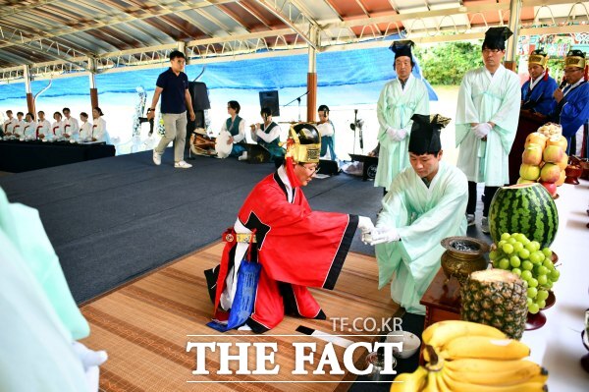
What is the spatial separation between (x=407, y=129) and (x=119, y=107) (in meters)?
11.1

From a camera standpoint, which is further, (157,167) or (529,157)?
(157,167)

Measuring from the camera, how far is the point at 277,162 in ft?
8.51

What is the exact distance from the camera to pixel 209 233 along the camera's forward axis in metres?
4.20

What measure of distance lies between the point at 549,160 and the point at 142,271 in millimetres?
2786

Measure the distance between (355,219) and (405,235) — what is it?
0.27m

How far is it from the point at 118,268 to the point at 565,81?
471 cm

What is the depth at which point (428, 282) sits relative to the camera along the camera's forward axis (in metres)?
2.41

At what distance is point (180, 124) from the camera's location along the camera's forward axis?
695cm

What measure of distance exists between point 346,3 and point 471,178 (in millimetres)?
4897

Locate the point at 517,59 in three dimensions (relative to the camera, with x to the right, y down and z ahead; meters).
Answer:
(3.37, -2.06, 6.59)

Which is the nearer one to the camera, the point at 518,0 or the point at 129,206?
the point at 129,206

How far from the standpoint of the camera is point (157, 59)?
1190cm

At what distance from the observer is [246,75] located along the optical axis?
9.75 meters

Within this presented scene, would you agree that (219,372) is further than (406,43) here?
No

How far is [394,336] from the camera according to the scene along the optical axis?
6.95ft

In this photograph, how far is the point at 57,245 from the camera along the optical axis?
3834mm

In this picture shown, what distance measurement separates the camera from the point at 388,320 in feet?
8.29

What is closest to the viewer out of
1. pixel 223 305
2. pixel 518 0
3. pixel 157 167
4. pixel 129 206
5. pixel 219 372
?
pixel 219 372

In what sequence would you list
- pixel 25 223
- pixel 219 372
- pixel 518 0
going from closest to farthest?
pixel 25 223, pixel 219 372, pixel 518 0

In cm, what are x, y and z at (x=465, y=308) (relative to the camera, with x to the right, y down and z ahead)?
(43, 29, 111)

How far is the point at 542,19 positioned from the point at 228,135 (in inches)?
219

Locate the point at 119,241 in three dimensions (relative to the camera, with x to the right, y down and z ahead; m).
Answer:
(-1.59, 0.41, 3.96)
